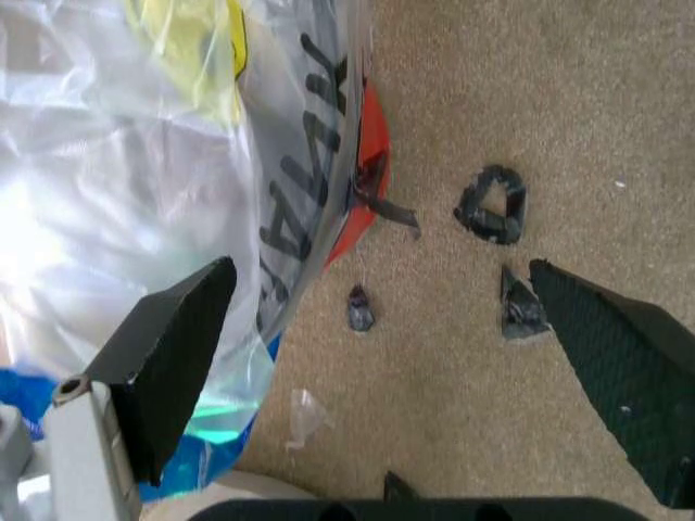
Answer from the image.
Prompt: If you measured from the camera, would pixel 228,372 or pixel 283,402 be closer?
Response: Pixel 228,372.

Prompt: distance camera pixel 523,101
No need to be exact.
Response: About 35 cm.

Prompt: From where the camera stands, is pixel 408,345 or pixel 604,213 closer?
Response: Pixel 604,213.

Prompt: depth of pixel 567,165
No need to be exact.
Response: About 34 cm.

